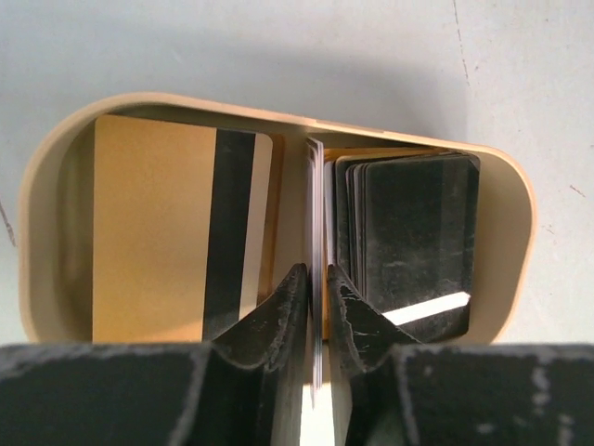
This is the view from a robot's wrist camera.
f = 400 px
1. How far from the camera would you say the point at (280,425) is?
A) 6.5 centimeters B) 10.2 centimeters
A
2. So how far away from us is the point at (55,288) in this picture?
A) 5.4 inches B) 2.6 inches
A
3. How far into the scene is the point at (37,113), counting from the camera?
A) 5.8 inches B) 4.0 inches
A
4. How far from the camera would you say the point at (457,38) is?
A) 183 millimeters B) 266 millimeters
A
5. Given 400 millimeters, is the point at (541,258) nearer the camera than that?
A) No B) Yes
B
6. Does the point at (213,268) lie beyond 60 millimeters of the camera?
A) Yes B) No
A
